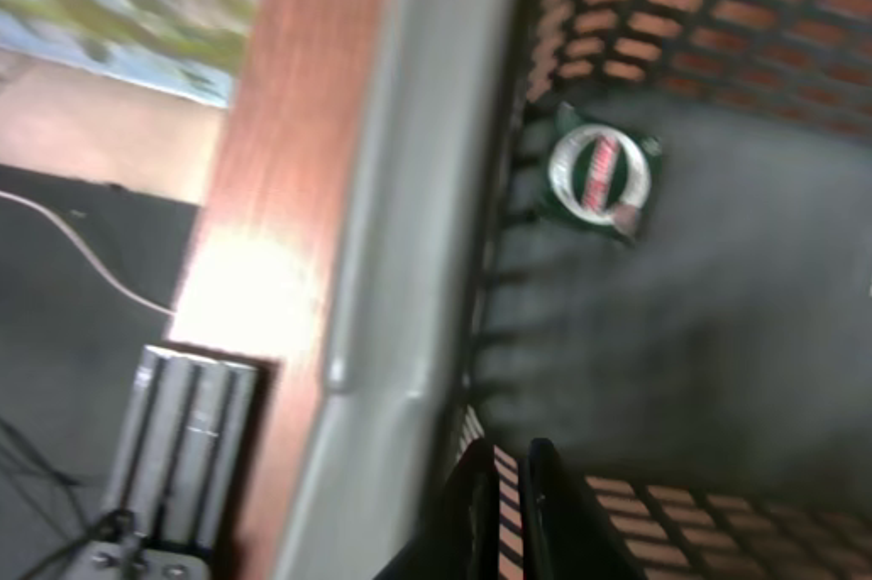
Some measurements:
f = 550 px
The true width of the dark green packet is 6.1 cm.
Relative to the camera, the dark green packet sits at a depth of 30.5 cm.
